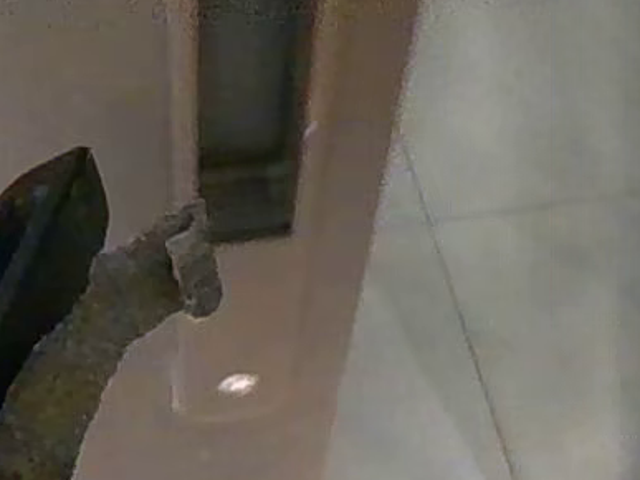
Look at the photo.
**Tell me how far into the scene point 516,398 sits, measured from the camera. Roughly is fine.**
I'd say 131 centimeters.

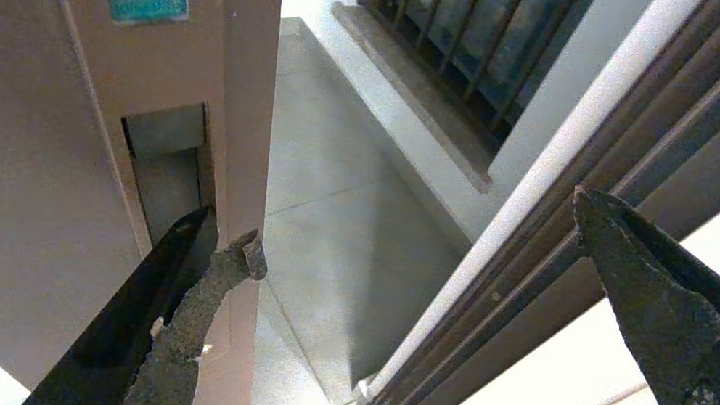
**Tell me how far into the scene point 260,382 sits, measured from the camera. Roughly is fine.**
I'd say 111 centimeters.

